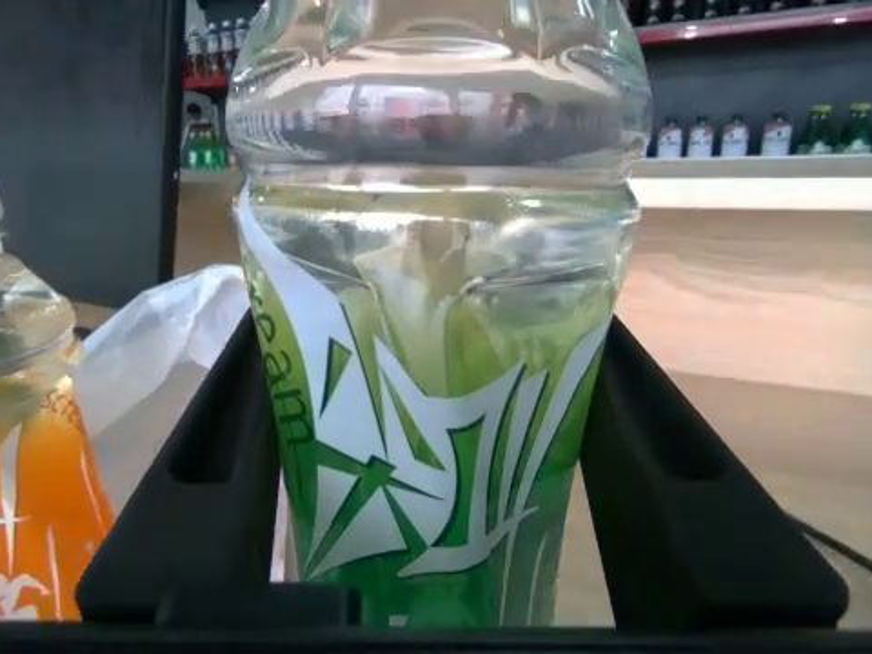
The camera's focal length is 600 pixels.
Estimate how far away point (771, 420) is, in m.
0.430
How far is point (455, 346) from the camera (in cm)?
7.8
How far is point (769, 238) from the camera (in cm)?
44.2
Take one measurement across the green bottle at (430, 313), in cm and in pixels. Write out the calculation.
Real size ≈ 5.3 cm
Endpoints: (253, 313), (613, 313)
Size in the image = 613 - 253 = 360 px
